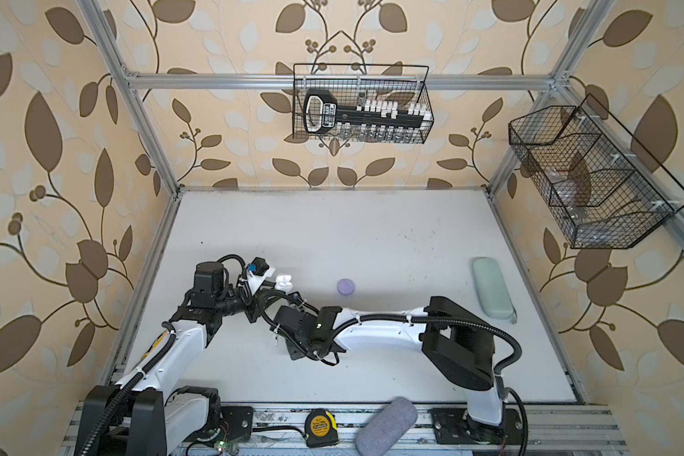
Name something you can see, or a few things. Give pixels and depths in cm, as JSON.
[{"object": "grey fabric glasses case", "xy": [388, 428], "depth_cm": 71.5}, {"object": "yellow black tape measure", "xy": [321, 426], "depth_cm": 72.4}, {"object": "aluminium frame", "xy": [194, 427], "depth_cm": 60.4}]
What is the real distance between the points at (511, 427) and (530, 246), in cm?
56.3
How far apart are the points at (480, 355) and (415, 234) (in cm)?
63.7
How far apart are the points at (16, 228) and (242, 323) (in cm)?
47.1
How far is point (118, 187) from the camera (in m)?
0.93
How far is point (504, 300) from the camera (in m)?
0.92
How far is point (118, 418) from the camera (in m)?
0.45
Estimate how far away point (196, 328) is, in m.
0.59
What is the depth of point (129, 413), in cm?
44.6
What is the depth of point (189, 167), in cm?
120.8
